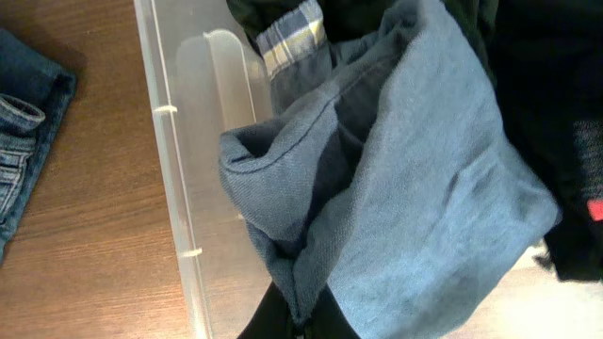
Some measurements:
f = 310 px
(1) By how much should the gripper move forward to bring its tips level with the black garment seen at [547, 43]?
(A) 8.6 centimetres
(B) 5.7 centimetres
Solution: A
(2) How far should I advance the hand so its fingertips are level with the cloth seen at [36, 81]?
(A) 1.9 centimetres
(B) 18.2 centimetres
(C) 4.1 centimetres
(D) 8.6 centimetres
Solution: B
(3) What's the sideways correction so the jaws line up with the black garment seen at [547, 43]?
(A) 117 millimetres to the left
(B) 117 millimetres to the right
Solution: B
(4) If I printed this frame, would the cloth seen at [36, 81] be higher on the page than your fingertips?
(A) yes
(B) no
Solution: A
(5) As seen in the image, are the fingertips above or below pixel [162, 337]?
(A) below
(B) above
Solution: B
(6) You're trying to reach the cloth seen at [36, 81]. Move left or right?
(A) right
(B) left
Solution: B
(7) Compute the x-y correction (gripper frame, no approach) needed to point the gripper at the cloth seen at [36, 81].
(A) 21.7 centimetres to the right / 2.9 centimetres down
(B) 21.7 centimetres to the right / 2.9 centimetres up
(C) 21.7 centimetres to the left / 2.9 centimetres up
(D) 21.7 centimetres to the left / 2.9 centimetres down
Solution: C
